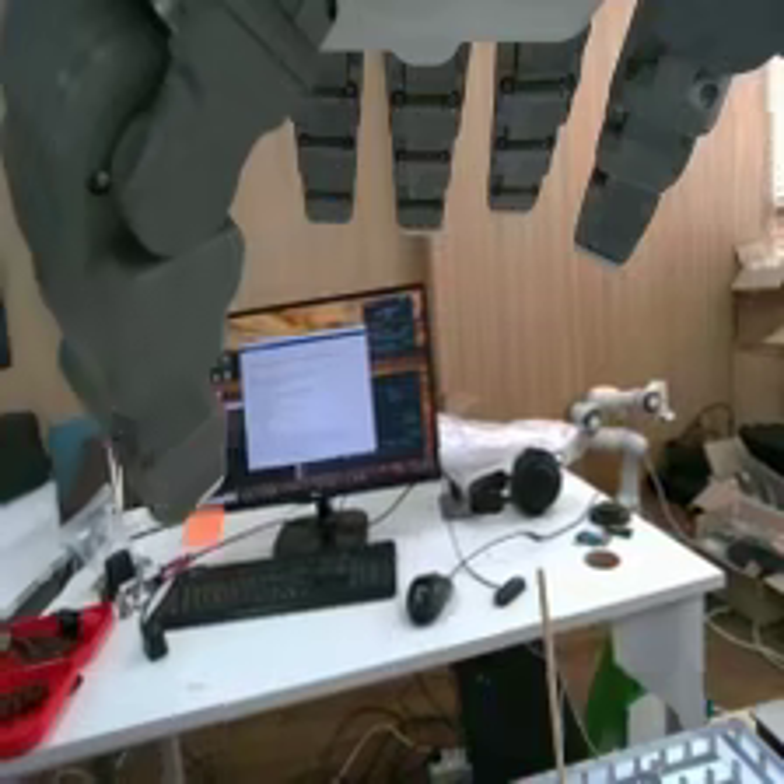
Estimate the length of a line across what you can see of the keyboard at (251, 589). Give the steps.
Physical size: about 42.4 cm
Opposite edges: (163, 602), (392, 570)
Size in pixels = sqrt((392 - 163)^2 + (602 - 570)^2) = 231 px
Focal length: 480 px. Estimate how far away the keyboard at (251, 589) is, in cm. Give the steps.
Distance from the camera = focal length * physical size / size in pixels = 480 * 42.4 / 231 = 88.1 cm
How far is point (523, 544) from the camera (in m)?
0.923
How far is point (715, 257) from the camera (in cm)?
284.0
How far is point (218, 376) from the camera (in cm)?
101.6
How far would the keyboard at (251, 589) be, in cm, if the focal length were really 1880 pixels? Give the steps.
Distance from the camera = focal length * physical size / size in pixels = 1880 * 42.4 / 231 = 345.1 cm
